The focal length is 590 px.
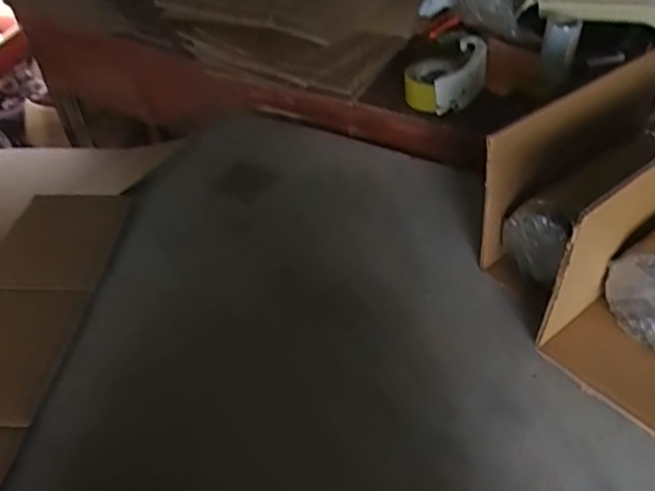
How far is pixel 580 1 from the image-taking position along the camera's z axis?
0.959m

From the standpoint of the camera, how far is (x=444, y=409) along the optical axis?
0.611 metres

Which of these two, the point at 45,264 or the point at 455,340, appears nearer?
the point at 455,340

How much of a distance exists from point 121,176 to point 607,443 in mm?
948

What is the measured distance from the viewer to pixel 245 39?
39.43 inches

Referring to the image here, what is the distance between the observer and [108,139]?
143.7 cm

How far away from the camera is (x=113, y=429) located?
598mm

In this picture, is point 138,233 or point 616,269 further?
point 138,233

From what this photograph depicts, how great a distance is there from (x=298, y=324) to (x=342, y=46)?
55.3 cm

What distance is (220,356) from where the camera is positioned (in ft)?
2.132

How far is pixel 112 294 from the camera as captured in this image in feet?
2.477

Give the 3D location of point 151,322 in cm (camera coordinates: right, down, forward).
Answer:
(-20.7, 9.0, 69.1)

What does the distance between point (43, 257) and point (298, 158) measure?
40.4 centimetres

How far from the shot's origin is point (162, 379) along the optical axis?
634 mm

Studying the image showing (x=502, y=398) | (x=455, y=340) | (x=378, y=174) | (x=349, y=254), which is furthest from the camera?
(x=378, y=174)

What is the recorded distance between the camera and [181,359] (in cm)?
65.4

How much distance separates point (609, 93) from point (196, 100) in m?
0.850

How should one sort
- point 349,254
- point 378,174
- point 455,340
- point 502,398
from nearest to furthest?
point 502,398, point 455,340, point 349,254, point 378,174

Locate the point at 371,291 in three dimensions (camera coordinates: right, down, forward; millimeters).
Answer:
(55, 57, 730)

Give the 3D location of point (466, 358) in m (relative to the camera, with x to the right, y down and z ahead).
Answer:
(0.157, 0.128, 0.665)

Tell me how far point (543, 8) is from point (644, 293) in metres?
0.574

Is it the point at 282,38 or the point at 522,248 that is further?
the point at 282,38
